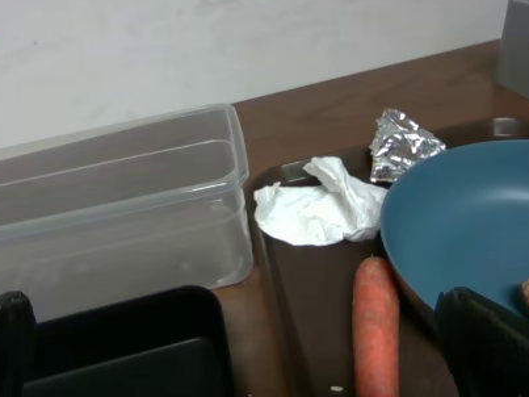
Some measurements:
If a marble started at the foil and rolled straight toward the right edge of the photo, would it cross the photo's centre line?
no
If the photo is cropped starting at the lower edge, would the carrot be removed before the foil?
yes
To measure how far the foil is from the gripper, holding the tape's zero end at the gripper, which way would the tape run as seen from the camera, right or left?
right
